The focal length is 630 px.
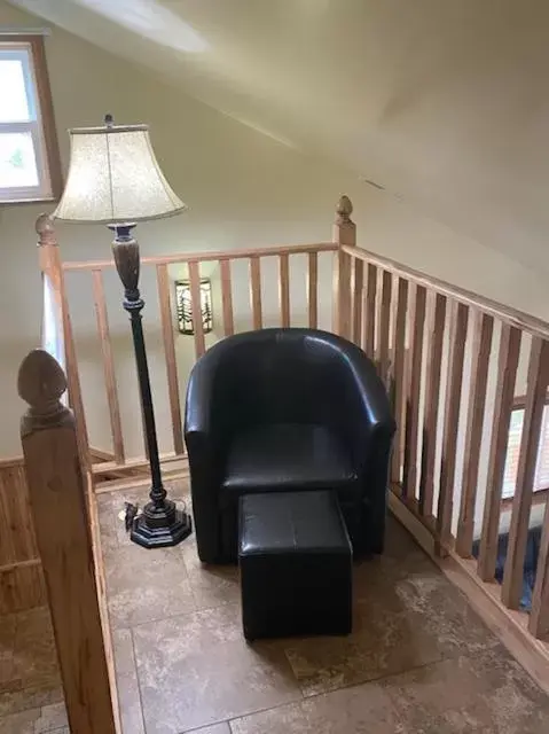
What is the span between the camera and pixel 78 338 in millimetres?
4039

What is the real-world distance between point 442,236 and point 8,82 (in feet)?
9.60

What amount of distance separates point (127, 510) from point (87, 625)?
1.38 m

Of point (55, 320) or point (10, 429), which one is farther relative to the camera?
point (10, 429)

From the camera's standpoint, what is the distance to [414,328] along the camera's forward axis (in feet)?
7.55

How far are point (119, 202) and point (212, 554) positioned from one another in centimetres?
129

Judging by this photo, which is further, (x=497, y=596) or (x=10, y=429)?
(x=10, y=429)

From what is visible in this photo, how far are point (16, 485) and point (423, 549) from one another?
2.93 m

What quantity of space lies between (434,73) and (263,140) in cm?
240

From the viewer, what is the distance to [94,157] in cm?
204

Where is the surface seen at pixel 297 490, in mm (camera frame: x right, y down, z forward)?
(79, 424, 2172)

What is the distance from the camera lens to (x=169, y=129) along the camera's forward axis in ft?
12.7

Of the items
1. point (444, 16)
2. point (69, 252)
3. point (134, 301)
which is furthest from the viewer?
point (69, 252)

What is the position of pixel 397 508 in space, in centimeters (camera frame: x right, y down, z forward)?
(51, 59, 264)

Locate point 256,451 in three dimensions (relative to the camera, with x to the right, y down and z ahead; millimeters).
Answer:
(-68, 313, 2346)

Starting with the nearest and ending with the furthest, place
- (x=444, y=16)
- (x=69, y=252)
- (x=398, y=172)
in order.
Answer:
(x=444, y=16), (x=398, y=172), (x=69, y=252)

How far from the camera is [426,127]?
2186 mm

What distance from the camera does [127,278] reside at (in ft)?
7.36

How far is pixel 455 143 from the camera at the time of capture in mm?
2162

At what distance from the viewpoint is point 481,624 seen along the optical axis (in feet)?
6.74

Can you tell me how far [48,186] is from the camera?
12.6 ft

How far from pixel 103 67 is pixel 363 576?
125 inches
